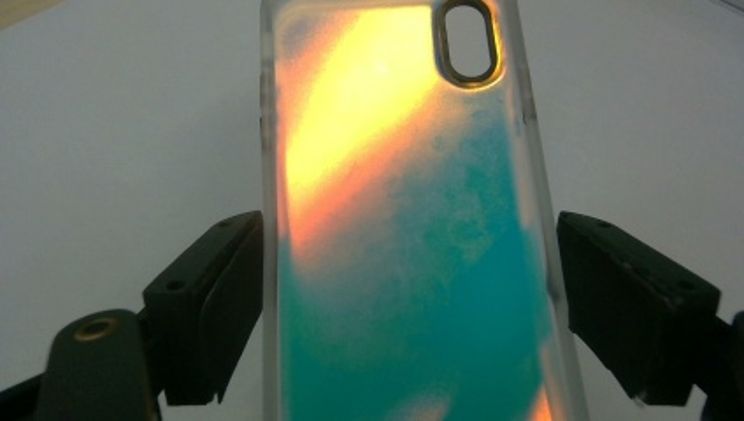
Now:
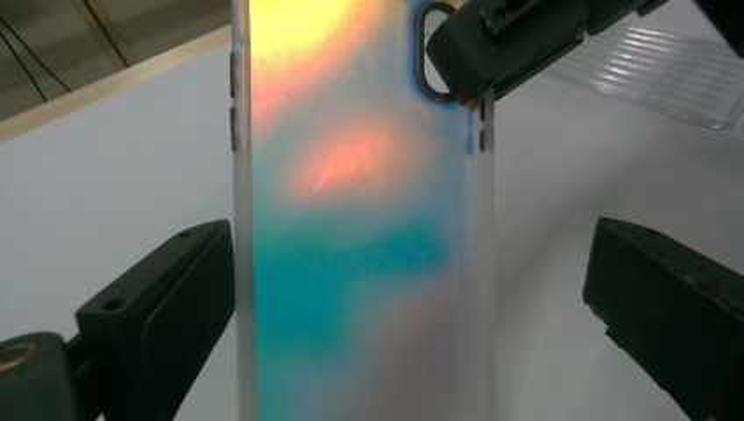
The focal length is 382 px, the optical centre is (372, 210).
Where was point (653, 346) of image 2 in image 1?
on the gripper
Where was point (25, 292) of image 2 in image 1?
[163, 221]
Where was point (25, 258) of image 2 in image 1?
[144, 181]
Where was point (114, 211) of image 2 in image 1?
[230, 127]
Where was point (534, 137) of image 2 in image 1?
[691, 71]
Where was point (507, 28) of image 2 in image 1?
moved
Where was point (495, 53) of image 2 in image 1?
moved
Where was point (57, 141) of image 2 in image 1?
[110, 24]
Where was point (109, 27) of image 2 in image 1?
out of view
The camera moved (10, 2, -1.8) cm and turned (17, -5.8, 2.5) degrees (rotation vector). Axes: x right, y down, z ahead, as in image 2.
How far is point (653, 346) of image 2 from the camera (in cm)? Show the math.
Same point in image 1: it moves with the camera, so can't triangulate
Depth ≈ 7.4 cm
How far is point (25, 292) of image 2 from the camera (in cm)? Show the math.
Same point in image 1: (163, 221)
Lens distortion: small
Corrected for the turn = (163, 221) rotated by (-17, 5.8, -2.5) degrees = (204, 344)
Disparity in x = 204 - 25 = 179 px
Pixels from centre = 204 - 372 = -168 px
Depth = (focal length * move right - pixels from centre * move ahead) / disparity = (382 * 10 - (-168) * (-1.8)) / 179 = (3820 - 302.4) / 179 = 3517.6 / 179 = 19.7 cm
